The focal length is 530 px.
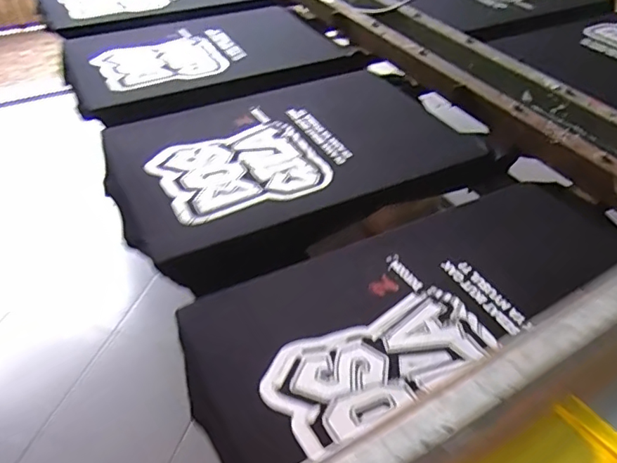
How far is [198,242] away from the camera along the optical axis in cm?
75.8

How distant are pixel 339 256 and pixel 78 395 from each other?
55.38 inches

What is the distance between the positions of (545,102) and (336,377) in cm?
74.0

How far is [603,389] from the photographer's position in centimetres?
47.7

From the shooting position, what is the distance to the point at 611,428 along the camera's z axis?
451 mm

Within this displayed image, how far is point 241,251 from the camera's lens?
78.5 centimetres

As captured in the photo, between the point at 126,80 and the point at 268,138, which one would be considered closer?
the point at 268,138

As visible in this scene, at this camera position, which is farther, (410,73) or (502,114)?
(410,73)

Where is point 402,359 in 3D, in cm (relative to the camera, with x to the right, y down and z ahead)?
(10.8, 14.7, 60.8)

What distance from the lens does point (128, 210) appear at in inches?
33.80

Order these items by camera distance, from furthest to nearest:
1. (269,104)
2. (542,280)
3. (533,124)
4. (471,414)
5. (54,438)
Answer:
(54,438)
(269,104)
(533,124)
(542,280)
(471,414)

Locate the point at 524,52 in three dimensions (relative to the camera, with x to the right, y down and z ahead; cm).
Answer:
(53.7, -44.5, 131.5)

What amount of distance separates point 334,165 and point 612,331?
20.14 inches

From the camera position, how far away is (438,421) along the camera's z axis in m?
0.439

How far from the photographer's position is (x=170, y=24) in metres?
1.374

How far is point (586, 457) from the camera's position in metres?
0.434

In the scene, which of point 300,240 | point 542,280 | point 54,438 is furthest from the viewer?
point 54,438

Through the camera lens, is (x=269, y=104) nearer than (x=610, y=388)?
No

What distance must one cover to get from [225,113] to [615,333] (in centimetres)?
75.3

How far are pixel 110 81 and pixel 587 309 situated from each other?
3.257ft

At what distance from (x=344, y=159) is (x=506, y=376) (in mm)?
526

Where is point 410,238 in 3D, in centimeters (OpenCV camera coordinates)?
(14.5, 0.9, 75.2)

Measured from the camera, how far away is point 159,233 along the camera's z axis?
780 mm
